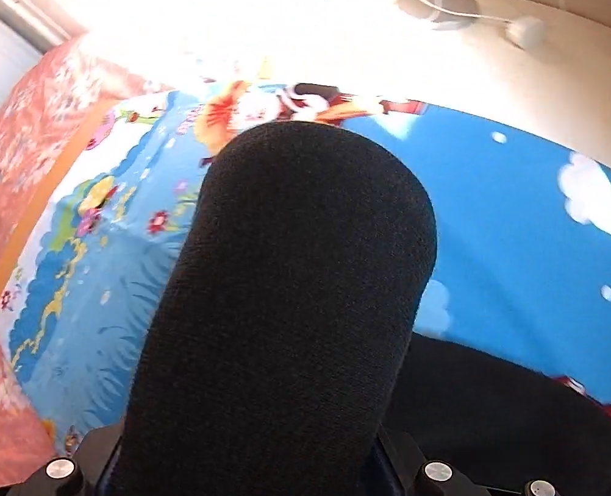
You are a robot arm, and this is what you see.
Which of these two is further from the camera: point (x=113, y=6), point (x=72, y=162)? point (x=113, y=6)
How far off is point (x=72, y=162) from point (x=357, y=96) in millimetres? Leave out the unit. 606
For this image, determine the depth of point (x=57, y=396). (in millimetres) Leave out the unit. 428
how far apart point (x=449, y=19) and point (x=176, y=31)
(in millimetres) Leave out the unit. 562
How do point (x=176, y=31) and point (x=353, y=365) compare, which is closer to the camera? point (x=353, y=365)
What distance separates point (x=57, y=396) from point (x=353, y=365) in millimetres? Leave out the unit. 541
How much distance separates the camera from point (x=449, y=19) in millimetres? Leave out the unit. 500
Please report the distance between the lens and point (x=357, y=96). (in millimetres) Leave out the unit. 454
